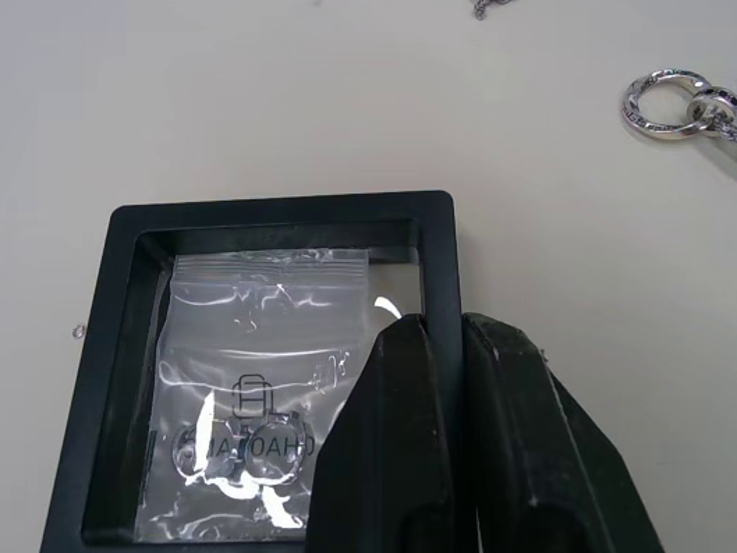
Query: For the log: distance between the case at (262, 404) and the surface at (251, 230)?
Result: About 3.2 centimetres, straight-line.
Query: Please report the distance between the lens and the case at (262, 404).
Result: It's 9.5 centimetres away.
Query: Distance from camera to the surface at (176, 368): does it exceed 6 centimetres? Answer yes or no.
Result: Yes
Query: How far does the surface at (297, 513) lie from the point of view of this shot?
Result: The depth is 8.7 centimetres.
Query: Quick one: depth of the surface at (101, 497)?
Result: That's 8.9 centimetres.
